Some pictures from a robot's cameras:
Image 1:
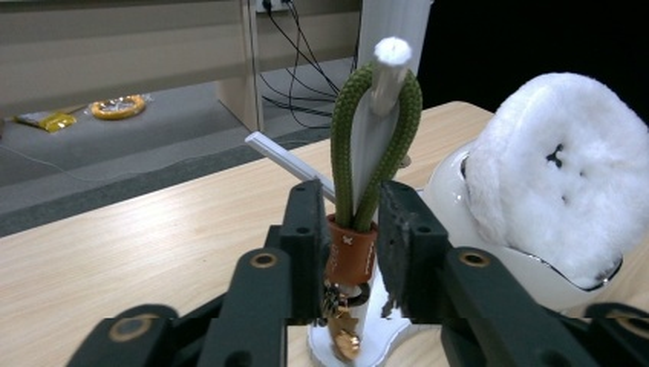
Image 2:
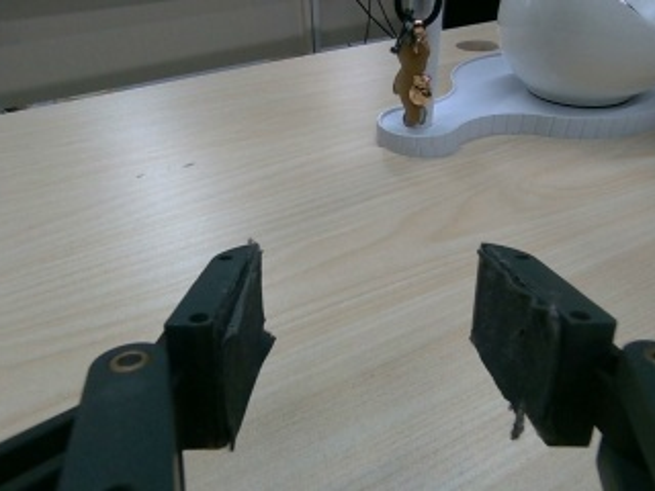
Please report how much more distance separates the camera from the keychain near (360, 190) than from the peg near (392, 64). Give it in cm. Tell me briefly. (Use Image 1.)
Close to 4.0cm.
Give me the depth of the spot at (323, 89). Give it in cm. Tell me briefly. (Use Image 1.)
193.1cm from the camera.
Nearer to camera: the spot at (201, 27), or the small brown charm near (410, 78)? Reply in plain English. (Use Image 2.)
The small brown charm near (410, 78), by the look of it.
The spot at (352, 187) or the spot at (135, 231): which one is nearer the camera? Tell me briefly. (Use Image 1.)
the spot at (352, 187)
